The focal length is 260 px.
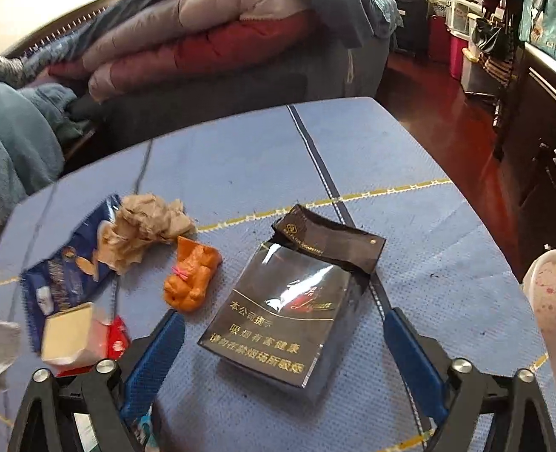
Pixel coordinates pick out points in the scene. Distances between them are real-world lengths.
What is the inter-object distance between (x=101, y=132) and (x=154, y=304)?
25.93 inches

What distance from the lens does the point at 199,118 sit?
42.8cm

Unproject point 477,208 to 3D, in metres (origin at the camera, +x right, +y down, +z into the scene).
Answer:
(0.759, -0.078, 0.777)

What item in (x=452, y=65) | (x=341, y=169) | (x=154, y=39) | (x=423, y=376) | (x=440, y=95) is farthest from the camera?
(x=452, y=65)

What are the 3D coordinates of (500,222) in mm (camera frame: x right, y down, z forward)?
(844, -25, 722)

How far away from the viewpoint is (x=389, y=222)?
0.533 ft

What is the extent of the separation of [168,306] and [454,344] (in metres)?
0.169

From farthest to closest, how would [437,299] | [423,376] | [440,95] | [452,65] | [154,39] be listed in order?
[452,65] → [440,95] → [154,39] → [437,299] → [423,376]

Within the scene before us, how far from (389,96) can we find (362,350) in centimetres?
157.9

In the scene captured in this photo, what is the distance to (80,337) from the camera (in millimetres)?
111

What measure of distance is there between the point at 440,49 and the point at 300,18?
2397 millimetres

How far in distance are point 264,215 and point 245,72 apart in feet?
0.944

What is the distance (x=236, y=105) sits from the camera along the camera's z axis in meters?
0.386

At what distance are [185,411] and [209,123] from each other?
0.894 ft

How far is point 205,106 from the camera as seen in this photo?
1.338ft

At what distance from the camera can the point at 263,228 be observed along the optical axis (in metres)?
0.172

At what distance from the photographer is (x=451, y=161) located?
0.943 meters

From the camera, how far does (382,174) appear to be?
7.50 inches

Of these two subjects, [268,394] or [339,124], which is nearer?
[268,394]

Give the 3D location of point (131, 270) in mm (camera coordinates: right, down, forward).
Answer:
(-105, 30, 164)

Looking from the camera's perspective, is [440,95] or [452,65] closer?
[440,95]

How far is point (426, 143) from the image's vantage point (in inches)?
40.43
